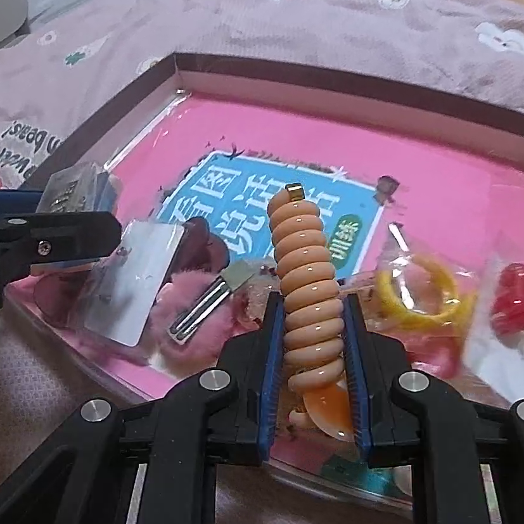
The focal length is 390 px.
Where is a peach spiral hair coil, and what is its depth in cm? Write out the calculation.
Location: (314, 326)
Endpoints: (286, 315), (343, 309)
Apparent span = √((343 − 286)² + (315 − 309)²) = 57 px
Real span ≈ 1.6 cm
Distance = focal length × real span / apparent span = 390 × 1.6 / 57 = 10.9 cm
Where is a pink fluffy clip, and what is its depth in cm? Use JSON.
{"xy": [177, 298], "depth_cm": 15.1}
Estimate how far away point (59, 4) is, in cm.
104.7
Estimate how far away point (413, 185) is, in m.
0.23
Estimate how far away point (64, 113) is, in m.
0.30
